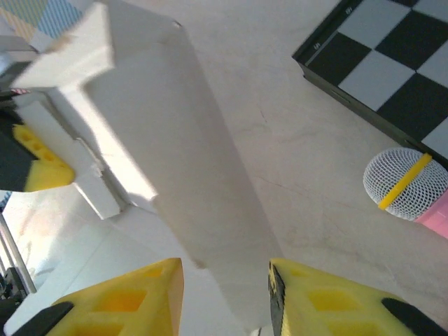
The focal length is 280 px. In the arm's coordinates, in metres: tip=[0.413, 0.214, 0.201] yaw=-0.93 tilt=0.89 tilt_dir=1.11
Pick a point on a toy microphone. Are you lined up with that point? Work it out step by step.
Toy microphone: at (406, 185)
Where the gripper would land if lowered straight down: (327, 260)
Error right in the image ~ 0.068 m
Error up in the image ~ 0.049 m
Image right, in the arm's axes = (cos(yaw), sin(yaw)) = (cos(-0.93), sin(-0.93)) = (0.598, -0.802)
Image up, in the arm's axes = (-sin(yaw), cos(yaw)) = (0.802, 0.598)
Move = error right * image right + error up * image up = 0.068 * (0.598, -0.802) + 0.049 * (0.802, 0.598) = (0.080, -0.025) m
Goal = tip + move = (0.413, 0.214) + (0.080, -0.025) = (0.493, 0.189) m
Length of the move = sqrt(0.080**2 + (-0.025)**2) = 0.084 m
Lined up (within 0.02 m)? 0.084 >= 0.02, so no
